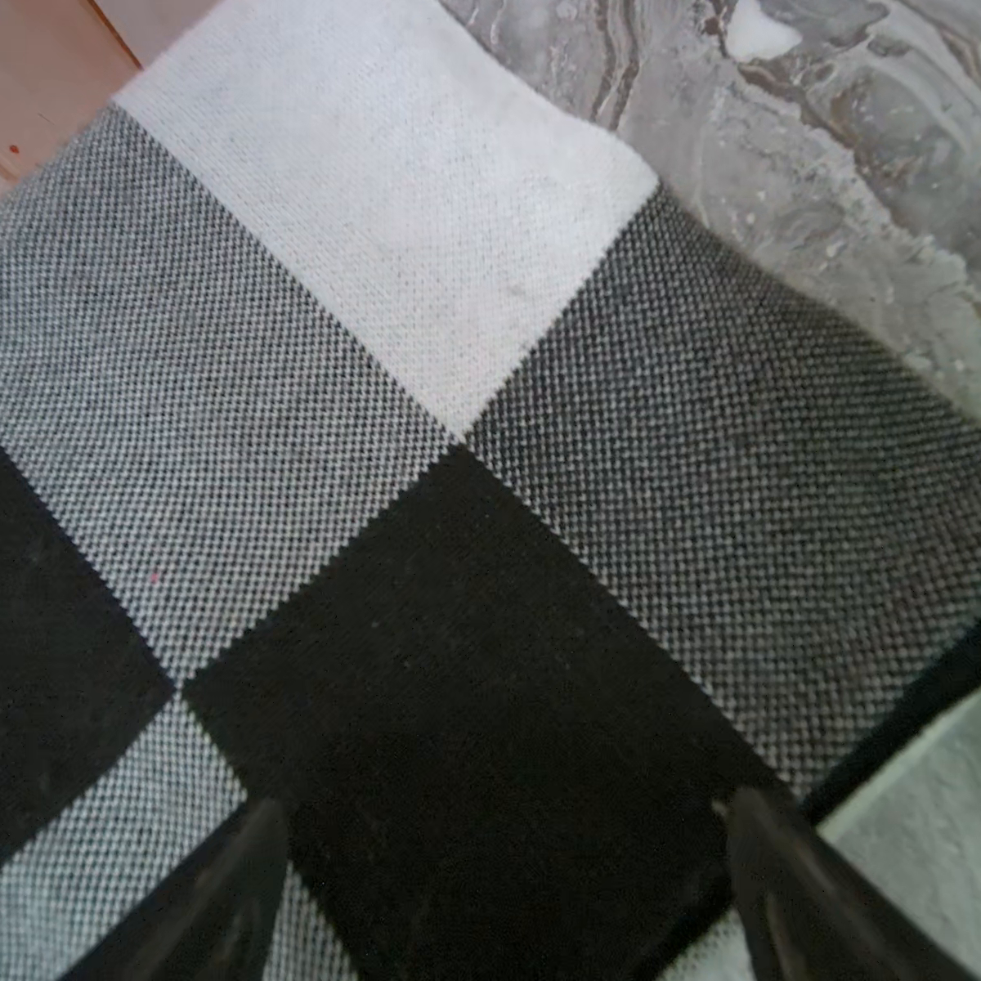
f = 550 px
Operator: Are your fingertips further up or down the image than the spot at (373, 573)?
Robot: The fingertips are further down in the image.
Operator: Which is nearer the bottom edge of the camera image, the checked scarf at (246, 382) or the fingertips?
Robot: The fingertips are nearer the bottom of the camera image than the checked scarf at (246, 382).
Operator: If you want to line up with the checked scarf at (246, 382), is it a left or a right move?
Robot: Left, that's it.
